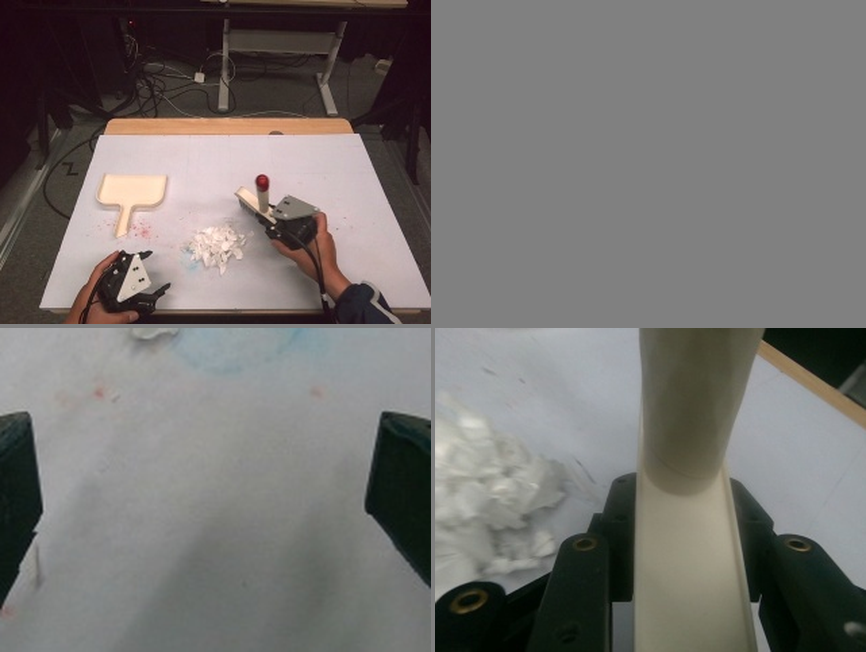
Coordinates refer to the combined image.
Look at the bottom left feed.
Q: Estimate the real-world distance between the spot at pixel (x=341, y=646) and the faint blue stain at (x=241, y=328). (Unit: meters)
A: 0.102 meters.
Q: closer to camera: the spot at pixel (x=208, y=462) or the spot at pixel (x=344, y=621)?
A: The spot at pixel (x=344, y=621).
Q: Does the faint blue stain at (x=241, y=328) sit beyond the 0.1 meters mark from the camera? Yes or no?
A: Yes.
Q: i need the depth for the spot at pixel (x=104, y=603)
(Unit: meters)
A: 0.125 meters.
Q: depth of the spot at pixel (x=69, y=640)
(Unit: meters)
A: 0.123 meters.
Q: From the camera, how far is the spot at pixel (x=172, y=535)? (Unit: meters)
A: 0.130 meters.
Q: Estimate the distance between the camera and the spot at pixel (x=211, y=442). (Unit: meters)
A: 0.139 meters.
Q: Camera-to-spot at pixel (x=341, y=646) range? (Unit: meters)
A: 0.111 meters.
